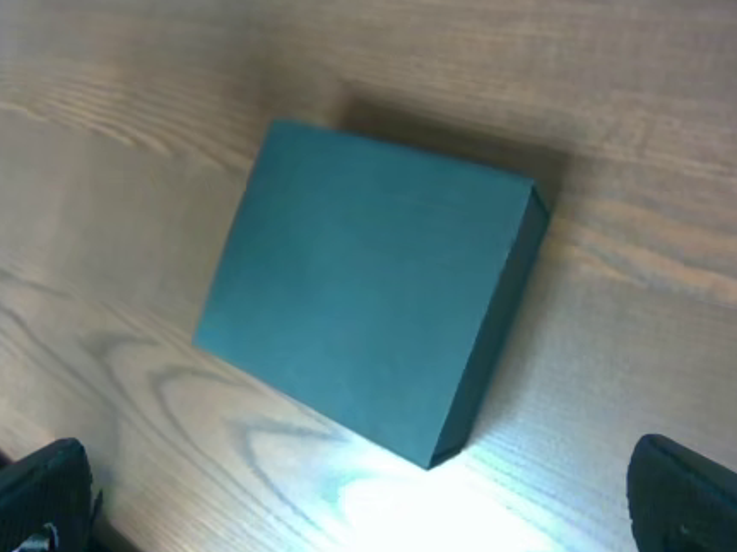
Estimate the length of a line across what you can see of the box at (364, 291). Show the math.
True size ≈ 18.0 cm
Opposite edges: (320, 412), (417, 151)
Apparent size = √((417 - 320)² + (412 - 151)²) = 278 px
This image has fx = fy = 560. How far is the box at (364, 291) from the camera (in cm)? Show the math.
Distance = focal length × true size / apparent size = 560 × 18.0 / 278 = 36.3 cm
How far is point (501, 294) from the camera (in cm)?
34.2
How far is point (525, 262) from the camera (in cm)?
37.1
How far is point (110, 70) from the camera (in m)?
0.64
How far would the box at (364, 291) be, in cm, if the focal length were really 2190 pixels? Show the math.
Distance = focal length × true size / apparent size = 2190 × 18.0 / 278 = 141.8 cm
